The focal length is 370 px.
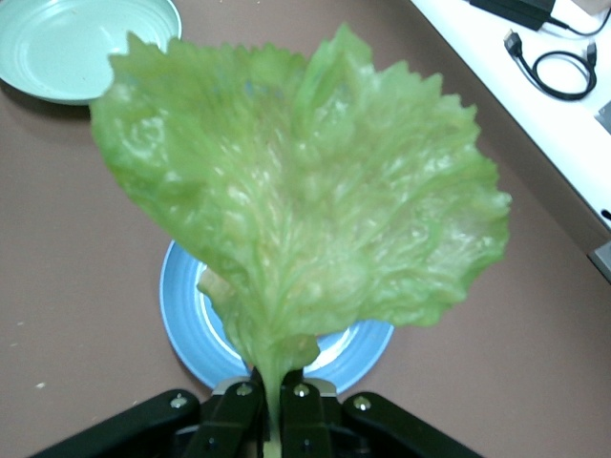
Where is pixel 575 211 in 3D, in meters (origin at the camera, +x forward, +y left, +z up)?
(0.404, -0.296, 0.021)

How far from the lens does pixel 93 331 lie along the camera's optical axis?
30.3 centimetres

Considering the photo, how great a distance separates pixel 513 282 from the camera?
36.1 centimetres

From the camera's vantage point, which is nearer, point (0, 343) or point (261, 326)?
point (261, 326)

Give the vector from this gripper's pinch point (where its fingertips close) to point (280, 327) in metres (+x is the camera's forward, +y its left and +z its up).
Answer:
(-0.024, 0.000, 0.023)

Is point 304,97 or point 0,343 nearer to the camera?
point 304,97

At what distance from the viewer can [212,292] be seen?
0.513ft

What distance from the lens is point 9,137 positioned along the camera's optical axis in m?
0.37

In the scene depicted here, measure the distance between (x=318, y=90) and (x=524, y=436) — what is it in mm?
332

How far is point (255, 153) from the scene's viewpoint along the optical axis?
127 millimetres

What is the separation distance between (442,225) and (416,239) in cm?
1.1

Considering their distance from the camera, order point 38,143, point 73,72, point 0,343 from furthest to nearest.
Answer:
point 73,72 → point 38,143 → point 0,343

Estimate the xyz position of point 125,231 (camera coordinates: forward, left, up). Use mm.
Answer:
(342, 170, -1)

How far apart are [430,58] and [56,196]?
1.528ft

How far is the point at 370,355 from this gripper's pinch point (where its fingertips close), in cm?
15.2

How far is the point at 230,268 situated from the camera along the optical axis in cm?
13.1

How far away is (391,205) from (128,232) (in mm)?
289

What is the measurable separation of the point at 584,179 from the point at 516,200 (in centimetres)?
10.0

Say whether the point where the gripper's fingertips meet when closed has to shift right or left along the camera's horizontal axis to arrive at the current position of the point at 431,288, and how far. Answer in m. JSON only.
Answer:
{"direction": "right", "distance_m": 0.058}

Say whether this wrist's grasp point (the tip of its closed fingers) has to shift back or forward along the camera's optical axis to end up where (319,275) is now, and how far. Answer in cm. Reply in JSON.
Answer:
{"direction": "back", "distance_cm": 3.2}

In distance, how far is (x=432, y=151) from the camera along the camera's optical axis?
0.428 ft

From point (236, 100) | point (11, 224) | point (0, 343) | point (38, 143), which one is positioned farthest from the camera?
point (38, 143)

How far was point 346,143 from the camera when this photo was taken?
0.13 metres

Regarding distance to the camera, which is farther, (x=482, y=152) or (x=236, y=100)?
(x=482, y=152)

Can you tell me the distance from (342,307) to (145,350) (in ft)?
0.75

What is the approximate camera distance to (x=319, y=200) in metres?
0.13

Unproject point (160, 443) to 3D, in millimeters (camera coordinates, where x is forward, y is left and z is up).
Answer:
(100, 40, -58)
